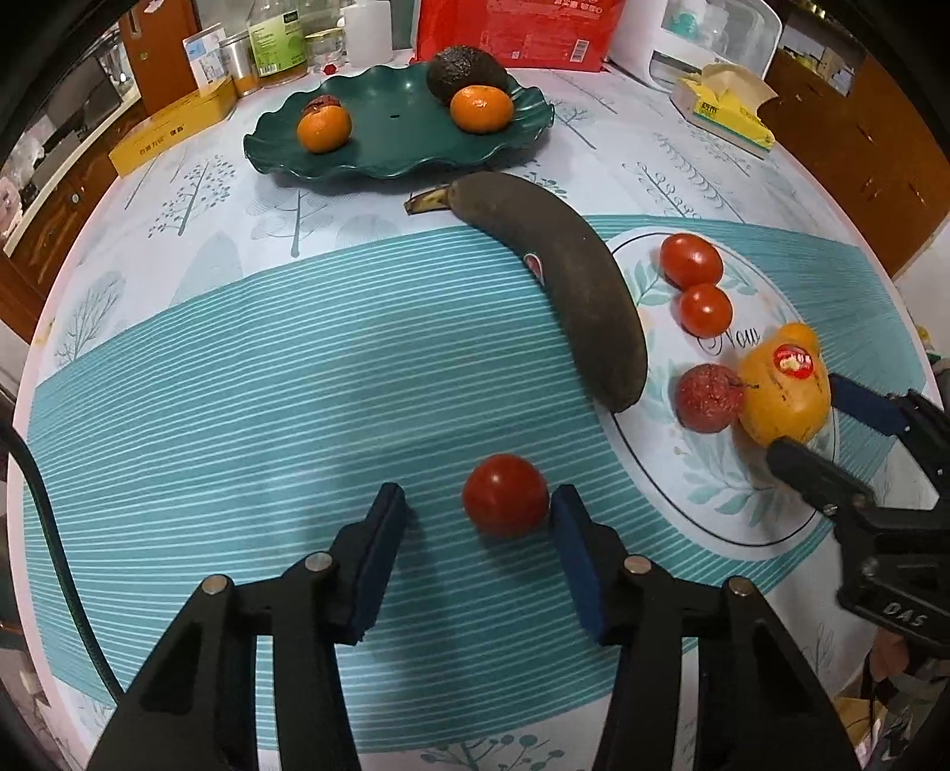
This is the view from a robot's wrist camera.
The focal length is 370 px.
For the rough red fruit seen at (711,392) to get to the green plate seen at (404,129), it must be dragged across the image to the left.
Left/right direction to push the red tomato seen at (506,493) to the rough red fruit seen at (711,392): right.
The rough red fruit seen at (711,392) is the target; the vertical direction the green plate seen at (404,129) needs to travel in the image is down.
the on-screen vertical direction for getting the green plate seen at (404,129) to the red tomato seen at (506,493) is down
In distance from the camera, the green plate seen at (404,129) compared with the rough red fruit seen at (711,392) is farther.
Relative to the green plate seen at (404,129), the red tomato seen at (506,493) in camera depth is closer.
